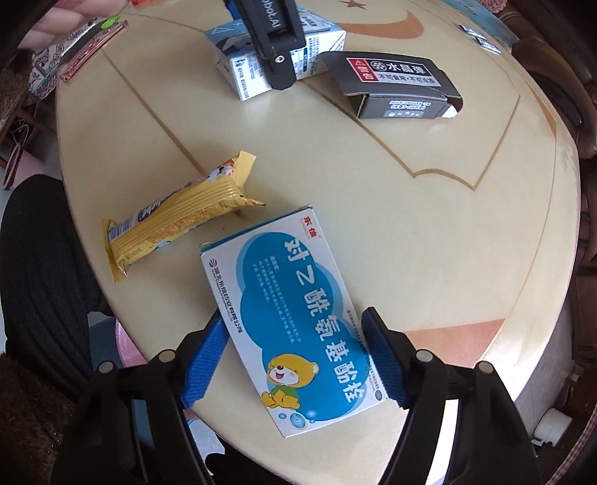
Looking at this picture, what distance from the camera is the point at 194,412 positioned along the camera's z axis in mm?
120

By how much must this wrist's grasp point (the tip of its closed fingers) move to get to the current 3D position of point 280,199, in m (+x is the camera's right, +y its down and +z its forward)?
(-0.010, -0.067, 0.002)

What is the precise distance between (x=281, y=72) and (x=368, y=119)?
0.068 m

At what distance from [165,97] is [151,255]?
0.137 m

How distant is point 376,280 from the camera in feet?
0.416

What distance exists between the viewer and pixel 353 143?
13.5cm

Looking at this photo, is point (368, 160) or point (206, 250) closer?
point (206, 250)

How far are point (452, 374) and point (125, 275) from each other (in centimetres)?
17.8

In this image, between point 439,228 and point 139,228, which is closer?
point 139,228

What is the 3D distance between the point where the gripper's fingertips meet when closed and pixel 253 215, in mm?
63

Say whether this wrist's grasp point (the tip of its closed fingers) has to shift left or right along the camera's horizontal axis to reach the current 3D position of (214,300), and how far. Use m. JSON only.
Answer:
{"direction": "left", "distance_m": 0.048}

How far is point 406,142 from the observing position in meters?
0.135

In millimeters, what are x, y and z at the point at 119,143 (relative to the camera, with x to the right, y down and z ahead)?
(-151, -93, 136)

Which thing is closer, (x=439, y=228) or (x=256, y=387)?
(x=256, y=387)

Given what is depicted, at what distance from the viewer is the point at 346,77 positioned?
11.0 centimetres

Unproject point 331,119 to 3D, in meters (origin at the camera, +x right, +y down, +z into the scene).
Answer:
(0.025, -0.090, 0.136)

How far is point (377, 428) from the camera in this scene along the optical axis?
11.8cm

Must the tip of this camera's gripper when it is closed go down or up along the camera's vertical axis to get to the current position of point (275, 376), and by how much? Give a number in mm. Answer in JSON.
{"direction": "down", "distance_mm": 23}

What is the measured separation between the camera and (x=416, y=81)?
11.1 cm

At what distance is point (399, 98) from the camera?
111 millimetres

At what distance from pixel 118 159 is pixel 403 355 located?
0.229m

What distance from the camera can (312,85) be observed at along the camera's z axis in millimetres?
139

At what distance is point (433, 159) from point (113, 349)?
63.4cm

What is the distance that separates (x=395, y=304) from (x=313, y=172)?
9.3 cm

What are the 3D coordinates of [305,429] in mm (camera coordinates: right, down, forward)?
(5, 93, 94)
